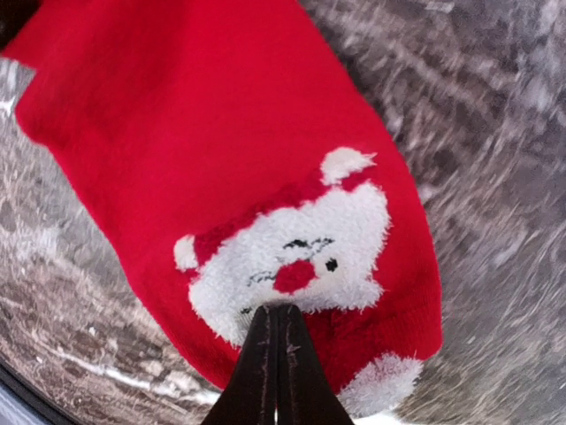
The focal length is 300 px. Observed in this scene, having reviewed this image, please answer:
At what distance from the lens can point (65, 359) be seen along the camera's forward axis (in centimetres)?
12.0

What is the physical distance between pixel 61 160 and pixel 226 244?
6.7 centimetres

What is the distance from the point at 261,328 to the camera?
0.218ft

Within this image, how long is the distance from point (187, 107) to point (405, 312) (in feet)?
0.275

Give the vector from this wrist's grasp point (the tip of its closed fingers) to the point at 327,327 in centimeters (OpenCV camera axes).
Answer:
(1.4, 0.3, 0.3)

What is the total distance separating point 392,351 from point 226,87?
0.090 metres

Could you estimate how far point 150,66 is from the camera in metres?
0.073

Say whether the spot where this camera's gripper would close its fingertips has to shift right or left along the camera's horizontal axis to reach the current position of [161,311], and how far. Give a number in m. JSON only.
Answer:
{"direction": "left", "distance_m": 0.038}

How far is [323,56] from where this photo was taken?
68 millimetres

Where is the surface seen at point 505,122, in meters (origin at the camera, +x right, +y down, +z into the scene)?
(0.067, -0.026, 0.068)

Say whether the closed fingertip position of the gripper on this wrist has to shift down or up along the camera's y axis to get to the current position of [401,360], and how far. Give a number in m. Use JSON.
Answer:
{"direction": "down", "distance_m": 0.017}

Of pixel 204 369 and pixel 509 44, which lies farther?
pixel 204 369

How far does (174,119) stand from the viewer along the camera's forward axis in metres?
0.076

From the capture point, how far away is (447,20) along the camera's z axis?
63 mm

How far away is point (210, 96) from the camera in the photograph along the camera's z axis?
73 millimetres

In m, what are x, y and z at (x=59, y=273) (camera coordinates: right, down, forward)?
(-0.090, 0.025, 0.104)

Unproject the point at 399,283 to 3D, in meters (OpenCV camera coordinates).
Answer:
(0.035, 0.020, 0.078)

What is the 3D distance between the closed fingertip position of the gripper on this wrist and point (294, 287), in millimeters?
11

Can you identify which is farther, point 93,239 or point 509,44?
point 93,239

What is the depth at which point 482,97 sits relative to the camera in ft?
0.221

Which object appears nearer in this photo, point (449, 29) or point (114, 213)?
point (449, 29)

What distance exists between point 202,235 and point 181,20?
6.0cm

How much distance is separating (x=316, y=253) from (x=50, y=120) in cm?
9.8

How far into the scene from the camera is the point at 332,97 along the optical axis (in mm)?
70
